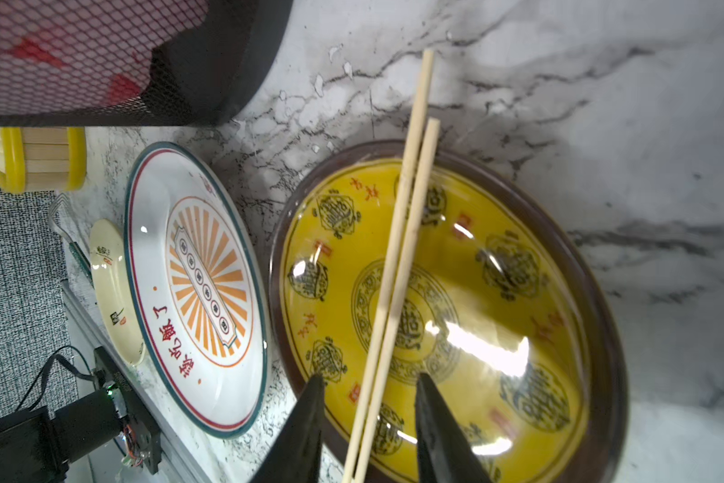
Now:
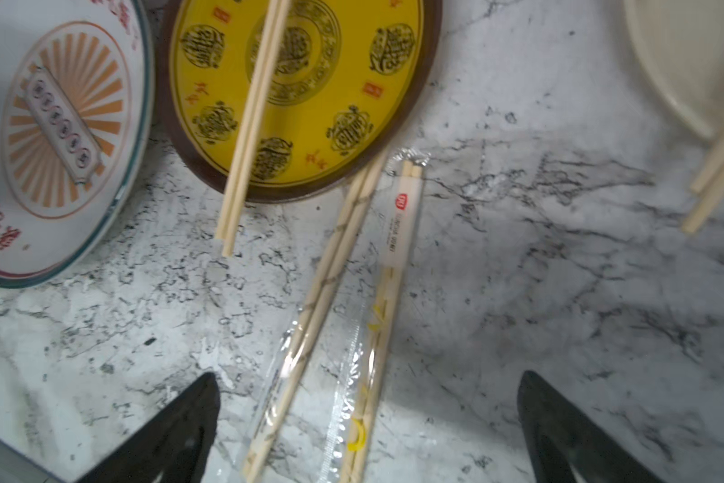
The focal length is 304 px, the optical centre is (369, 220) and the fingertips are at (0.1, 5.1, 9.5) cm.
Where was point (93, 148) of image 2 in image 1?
[229, 321]
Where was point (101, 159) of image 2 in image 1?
[236, 334]
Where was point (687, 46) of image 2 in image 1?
out of view
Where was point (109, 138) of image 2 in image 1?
[239, 319]
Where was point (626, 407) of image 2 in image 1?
out of view
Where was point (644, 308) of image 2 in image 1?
out of view
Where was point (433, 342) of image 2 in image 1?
out of view
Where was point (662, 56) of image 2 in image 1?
out of view
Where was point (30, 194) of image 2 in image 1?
[194, 332]
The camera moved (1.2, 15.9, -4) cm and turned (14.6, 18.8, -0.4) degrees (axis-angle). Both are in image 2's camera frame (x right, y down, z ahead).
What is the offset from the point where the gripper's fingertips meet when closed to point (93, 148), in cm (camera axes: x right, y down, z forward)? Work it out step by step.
Same point in image 1: (229, 321)
Lens distortion: small
With the camera's turn undone = (229, 321) rotated by (-14.6, -18.8, 0.4) degrees = (39, 462)
Parallax in y = 462 - 148 = 314 px
Pixels from centre = 462 - 220 = 242 px
Depth = (focal length × move down - pixels from centre × move ahead) / parallax = (304 × 15.9 - 242 × (-4)) / 314 = (4833.6 - (-968)) / 314 = 5801.6 / 314 = 18.5 cm
Right of the camera ≈ -16.8 cm
Down from the camera ≈ -4.1 cm
Offset = (right, down, depth) - fingertips = (-16.8, -4.1, 18.5) - (0.1, 5.1, 9.5) = (-16.9, -9.2, 9.0) cm
If I closed now, would that point be between the fingertips? no
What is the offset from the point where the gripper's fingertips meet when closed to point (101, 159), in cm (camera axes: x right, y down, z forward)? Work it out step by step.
Same point in image 1: (236, 334)
Lens distortion: small
With the camera's turn undone = (236, 334) rotated by (-14.6, -18.8, 0.4) degrees = (48, 482)
Parallax in y = 482 - 159 = 323 px
Pixels from centre = 482 - 220 = 262 px
Depth = (focal length × move down - pixels from centre × move ahead) / parallax = (304 × 15.9 - 262 × (-4)) / 323 = (4833.6 - (-1048)) / 323 = 5881.6 / 323 = 18.2 cm
Right of the camera ≈ -16.1 cm
Down from the camera ≈ -3.4 cm
Offset = (right, down, depth) - fingertips = (-16.1, -3.4, 18.2) - (0.1, 5.1, 9.5) = (-16.2, -8.5, 8.7) cm
If I closed now, would that point be between the fingertips? no
